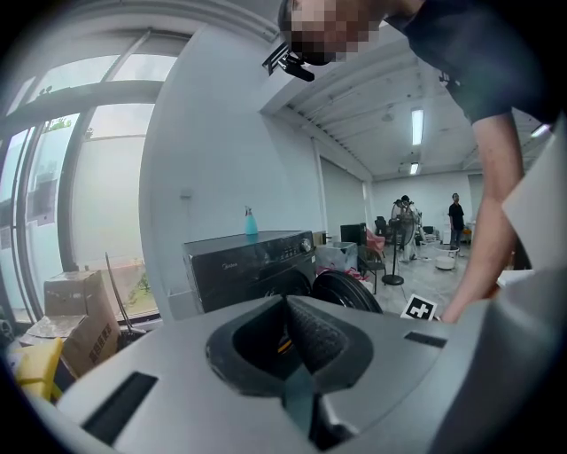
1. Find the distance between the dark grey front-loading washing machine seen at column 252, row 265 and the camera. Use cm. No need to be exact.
45 centimetres.
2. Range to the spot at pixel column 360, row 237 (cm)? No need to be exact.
234 centimetres.
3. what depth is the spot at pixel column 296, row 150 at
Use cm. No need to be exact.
191 centimetres.
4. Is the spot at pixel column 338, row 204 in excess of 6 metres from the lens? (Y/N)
N.
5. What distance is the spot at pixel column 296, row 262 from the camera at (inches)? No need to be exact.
24 inches.
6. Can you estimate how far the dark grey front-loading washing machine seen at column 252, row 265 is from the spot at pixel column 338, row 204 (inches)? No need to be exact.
123 inches.
